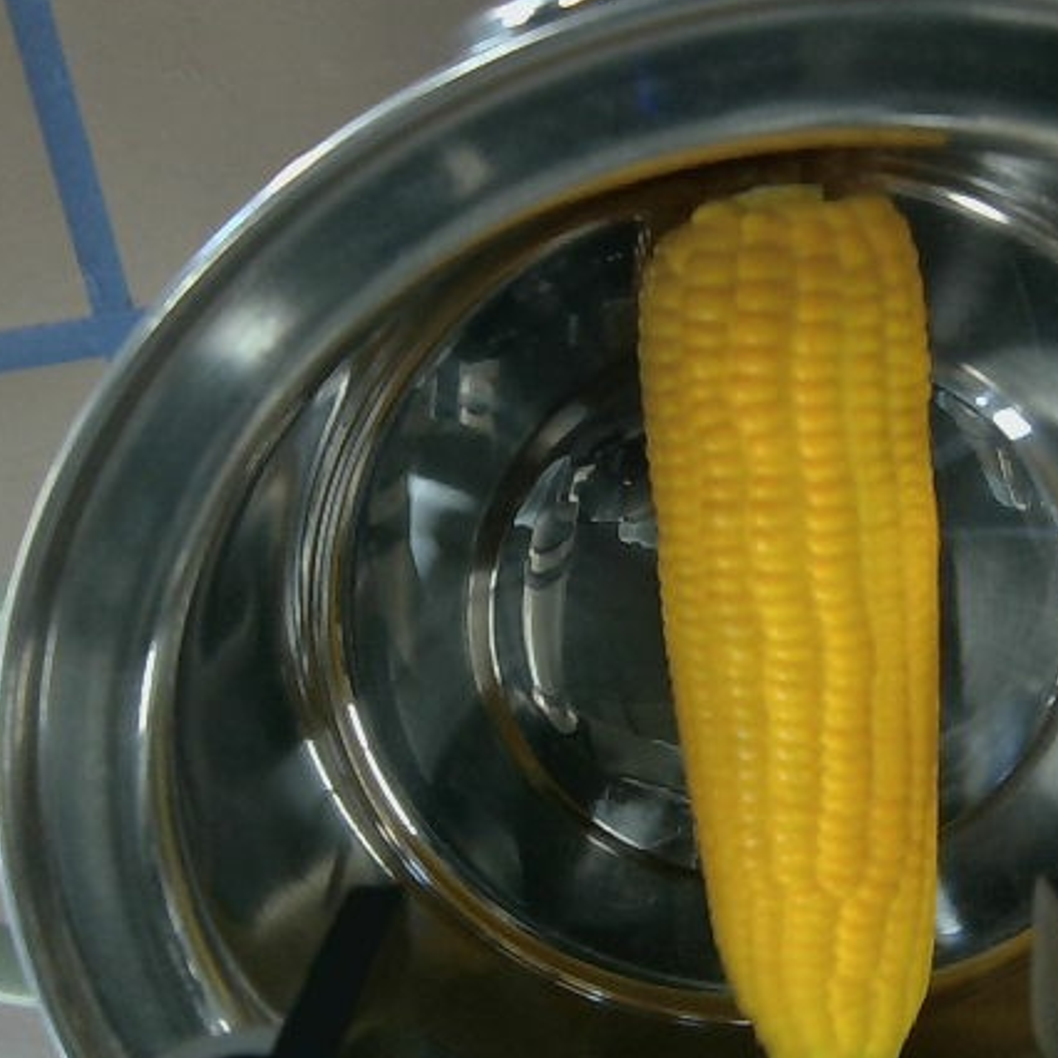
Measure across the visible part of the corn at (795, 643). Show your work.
Actual size: about 4.7 cm
Edges: (668, 651), (936, 636)
Size in pixels = sqrt((936 - 668)^2 + (651 - 636)^2) = 268 px
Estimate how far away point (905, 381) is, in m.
0.185
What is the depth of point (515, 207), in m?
0.143
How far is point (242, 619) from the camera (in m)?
0.189
